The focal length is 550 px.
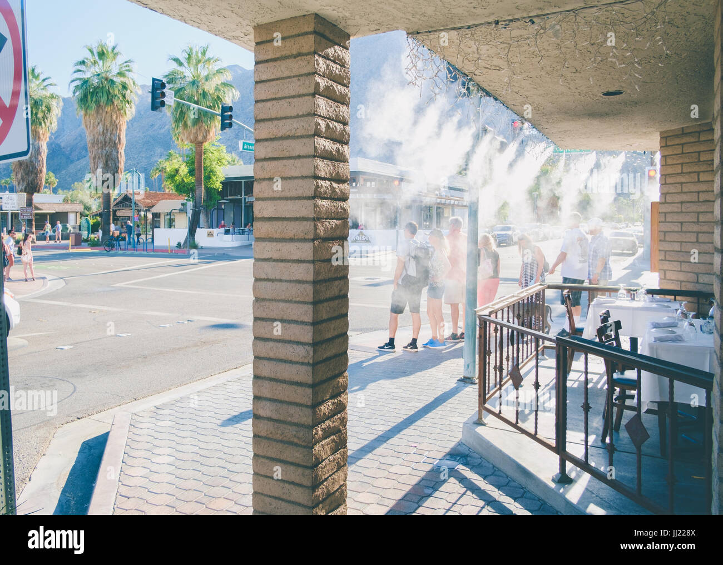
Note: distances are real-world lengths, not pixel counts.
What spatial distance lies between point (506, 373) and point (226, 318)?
731cm

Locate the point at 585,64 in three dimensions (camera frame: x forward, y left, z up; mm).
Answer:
(4652, -1882, 1826)

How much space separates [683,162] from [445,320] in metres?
5.77

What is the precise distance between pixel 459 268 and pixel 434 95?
16.4 ft

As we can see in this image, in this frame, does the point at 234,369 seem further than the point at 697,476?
Yes

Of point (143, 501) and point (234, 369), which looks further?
point (234, 369)

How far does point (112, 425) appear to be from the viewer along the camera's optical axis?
18.5 feet

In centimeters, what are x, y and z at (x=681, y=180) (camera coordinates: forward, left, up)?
(721, -415, 133)

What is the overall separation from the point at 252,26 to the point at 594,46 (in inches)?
106

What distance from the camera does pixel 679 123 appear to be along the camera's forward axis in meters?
7.03

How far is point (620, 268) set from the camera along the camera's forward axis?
2505 cm

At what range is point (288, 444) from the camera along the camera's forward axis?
9.75 feet

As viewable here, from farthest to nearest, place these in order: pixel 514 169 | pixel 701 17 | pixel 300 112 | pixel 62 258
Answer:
pixel 62 258 > pixel 514 169 > pixel 701 17 > pixel 300 112

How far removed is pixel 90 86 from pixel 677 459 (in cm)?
4441

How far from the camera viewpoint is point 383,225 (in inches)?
1930

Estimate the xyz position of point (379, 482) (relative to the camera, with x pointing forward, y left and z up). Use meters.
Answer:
(4.19, -0.14, -1.51)

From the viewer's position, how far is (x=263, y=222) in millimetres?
3000

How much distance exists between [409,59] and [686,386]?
329 centimetres

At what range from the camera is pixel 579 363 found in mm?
7656

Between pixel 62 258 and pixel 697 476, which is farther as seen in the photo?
pixel 62 258

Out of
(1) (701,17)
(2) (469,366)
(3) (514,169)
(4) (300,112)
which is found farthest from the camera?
(3) (514,169)

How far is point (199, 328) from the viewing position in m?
10.8

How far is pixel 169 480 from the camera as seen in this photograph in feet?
14.3
